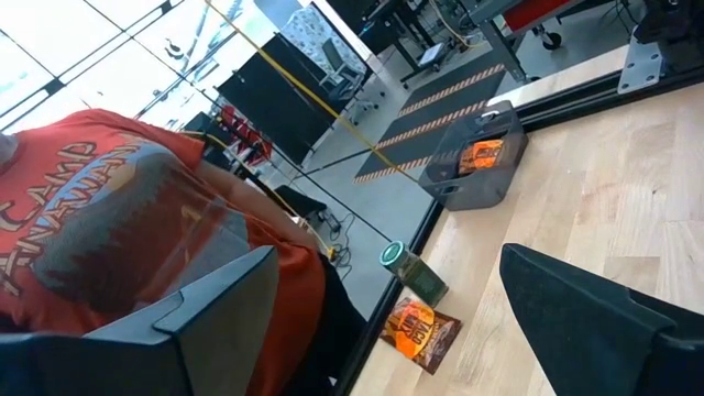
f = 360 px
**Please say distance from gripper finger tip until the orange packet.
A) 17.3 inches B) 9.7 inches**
A) 17.3 inches

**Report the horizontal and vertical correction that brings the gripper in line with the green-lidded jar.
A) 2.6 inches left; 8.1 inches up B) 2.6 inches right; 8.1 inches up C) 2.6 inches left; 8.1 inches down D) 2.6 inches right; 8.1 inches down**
D) 2.6 inches right; 8.1 inches down

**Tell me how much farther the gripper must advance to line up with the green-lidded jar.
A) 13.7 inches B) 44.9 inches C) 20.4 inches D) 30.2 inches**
A) 13.7 inches

